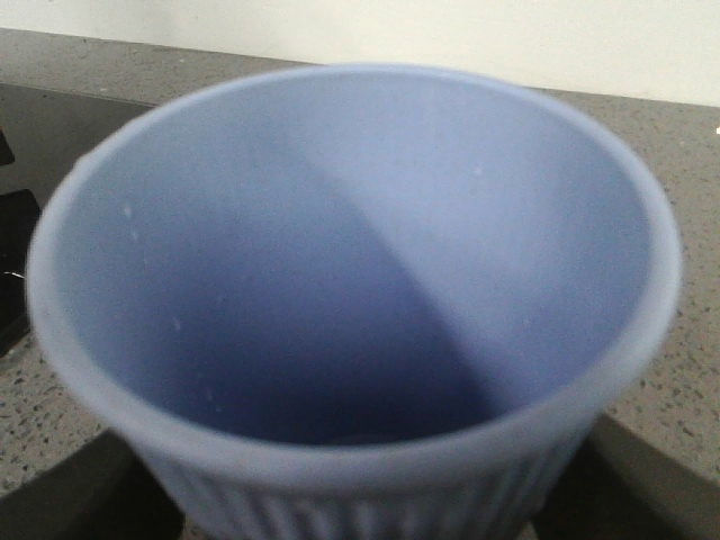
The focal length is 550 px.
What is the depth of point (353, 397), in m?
0.151
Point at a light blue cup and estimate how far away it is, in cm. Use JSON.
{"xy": [356, 295], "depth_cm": 13.5}
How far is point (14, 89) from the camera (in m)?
0.362
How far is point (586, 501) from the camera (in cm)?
8.1
